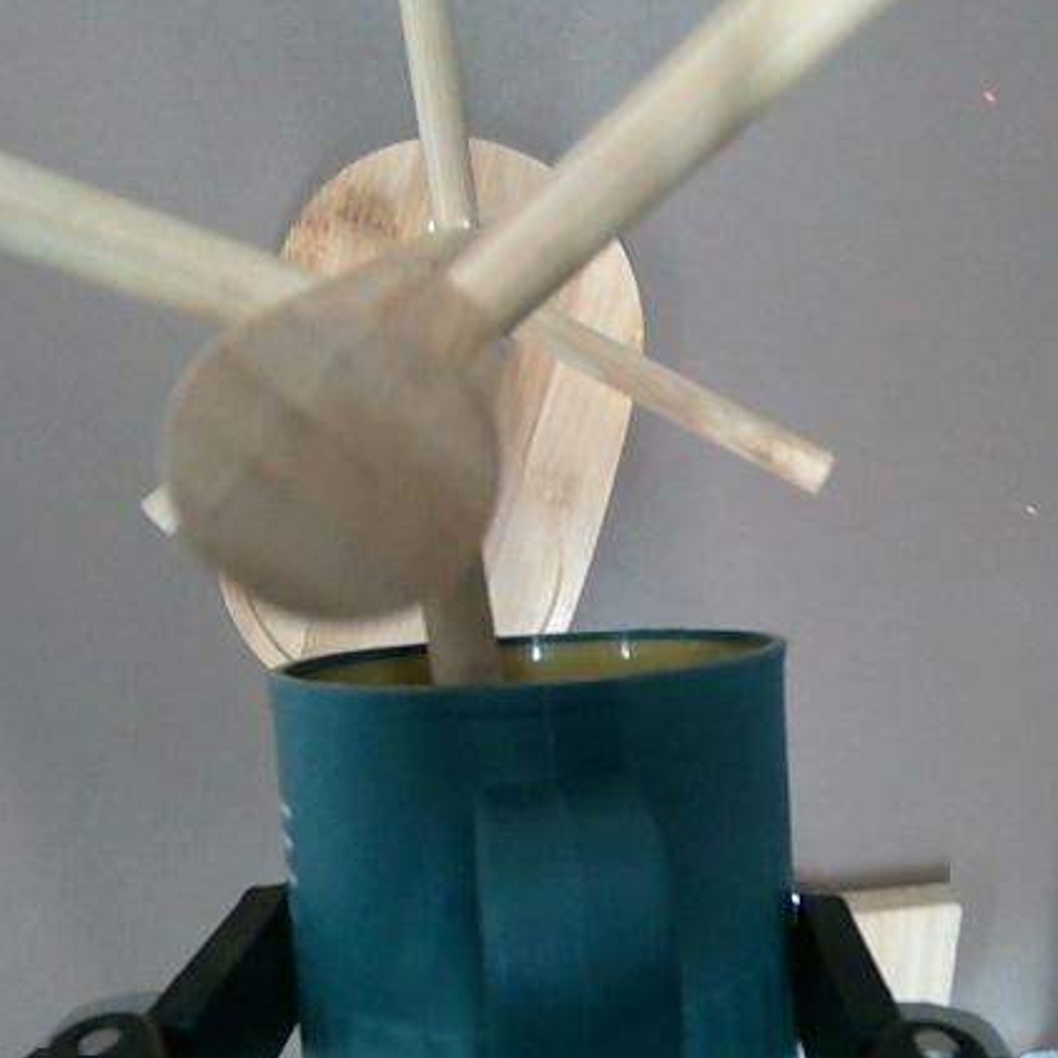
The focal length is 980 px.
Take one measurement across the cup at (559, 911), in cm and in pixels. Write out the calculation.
Real span ≈ 6.7 cm
Opposite edges: (294, 921), (791, 903)
Span in pixels = √((791 − 294)² + (921 − 903)²) = 497 px
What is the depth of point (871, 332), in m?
0.360
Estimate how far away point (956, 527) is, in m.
0.394
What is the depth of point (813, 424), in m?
0.372
